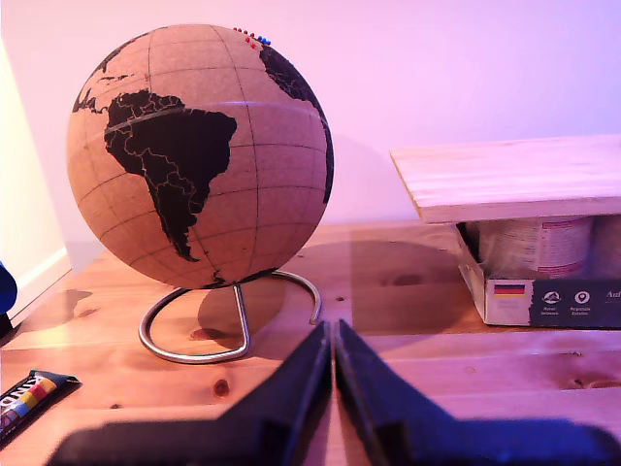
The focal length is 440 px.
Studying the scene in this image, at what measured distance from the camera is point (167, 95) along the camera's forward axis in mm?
318

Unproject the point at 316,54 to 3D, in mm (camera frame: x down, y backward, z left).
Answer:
(-280, -657, 7)

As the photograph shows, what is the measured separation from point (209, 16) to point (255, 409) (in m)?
0.684

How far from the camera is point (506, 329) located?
0.397 metres

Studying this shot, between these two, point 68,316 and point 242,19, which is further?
point 242,19

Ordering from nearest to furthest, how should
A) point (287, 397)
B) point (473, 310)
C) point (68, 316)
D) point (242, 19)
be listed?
point (287, 397) → point (473, 310) → point (68, 316) → point (242, 19)

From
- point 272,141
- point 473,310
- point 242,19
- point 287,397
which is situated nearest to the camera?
point 287,397

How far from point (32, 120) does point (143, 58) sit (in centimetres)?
49.5

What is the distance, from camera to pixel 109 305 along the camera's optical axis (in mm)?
556

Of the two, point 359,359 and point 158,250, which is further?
point 158,250

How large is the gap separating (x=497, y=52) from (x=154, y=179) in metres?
0.543

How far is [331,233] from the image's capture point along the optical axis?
0.650 meters

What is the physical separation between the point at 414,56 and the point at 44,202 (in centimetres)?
63.3

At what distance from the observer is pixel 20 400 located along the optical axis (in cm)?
39.1

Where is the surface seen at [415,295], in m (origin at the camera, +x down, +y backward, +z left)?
(0.057, -0.465, -0.100)

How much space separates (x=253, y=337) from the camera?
44.5 centimetres

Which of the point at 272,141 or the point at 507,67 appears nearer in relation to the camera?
the point at 272,141

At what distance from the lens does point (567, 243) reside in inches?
15.74

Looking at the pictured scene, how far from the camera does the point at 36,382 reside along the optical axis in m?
0.412

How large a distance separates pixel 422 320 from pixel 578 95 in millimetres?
474

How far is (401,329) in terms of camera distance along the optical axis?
0.418 metres

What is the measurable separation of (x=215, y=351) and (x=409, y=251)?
269mm

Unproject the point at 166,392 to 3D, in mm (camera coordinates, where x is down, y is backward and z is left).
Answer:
(133, -389, 137)
